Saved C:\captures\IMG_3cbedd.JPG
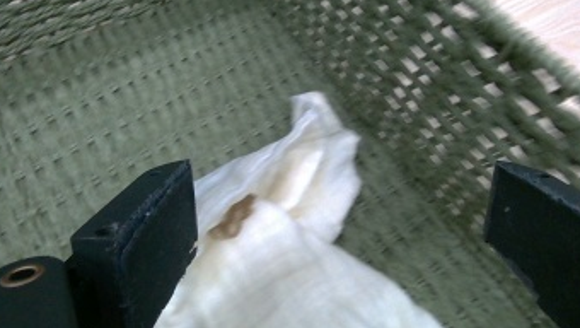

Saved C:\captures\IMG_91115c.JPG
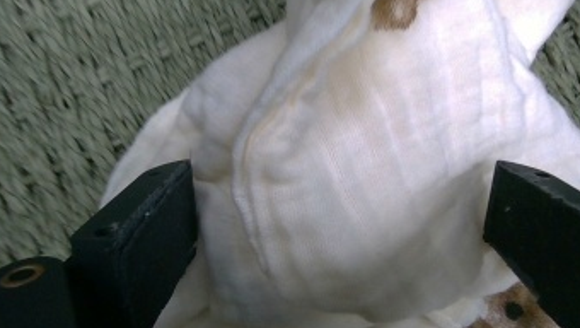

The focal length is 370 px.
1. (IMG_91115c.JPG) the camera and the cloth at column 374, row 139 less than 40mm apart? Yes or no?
No.
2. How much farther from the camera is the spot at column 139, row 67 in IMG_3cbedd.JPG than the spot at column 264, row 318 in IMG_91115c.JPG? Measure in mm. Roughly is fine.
169mm.
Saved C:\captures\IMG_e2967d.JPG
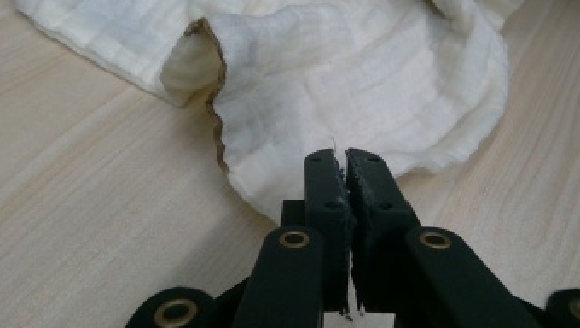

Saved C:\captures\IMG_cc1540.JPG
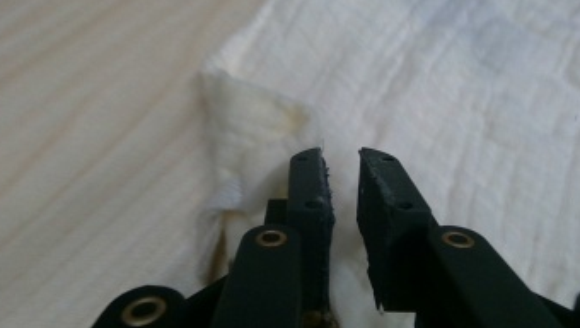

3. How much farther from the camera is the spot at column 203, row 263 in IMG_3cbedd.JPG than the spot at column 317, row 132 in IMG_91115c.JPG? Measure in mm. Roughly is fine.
94mm.
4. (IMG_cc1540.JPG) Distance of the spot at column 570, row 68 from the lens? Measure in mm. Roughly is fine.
155mm.
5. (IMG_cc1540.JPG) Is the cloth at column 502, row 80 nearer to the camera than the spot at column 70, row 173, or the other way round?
The spot at column 70, row 173.
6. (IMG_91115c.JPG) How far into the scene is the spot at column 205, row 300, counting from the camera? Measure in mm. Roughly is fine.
102mm.
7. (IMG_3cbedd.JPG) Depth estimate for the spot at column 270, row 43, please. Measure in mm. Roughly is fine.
270mm.
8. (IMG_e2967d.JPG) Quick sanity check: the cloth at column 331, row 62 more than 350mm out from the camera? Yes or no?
No.
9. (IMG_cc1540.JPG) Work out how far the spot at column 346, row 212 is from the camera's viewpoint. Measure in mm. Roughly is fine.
103mm.
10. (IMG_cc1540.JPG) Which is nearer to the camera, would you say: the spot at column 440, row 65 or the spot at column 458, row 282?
The spot at column 458, row 282.
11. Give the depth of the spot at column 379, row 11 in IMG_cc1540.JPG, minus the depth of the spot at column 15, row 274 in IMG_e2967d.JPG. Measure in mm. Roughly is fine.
49mm.
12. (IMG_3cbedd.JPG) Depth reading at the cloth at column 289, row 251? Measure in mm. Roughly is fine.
182mm.
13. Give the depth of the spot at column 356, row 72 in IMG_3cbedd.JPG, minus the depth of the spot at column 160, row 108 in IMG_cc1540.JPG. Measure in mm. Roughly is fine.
82mm.
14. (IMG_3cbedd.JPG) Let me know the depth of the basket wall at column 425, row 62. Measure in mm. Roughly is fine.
163mm.
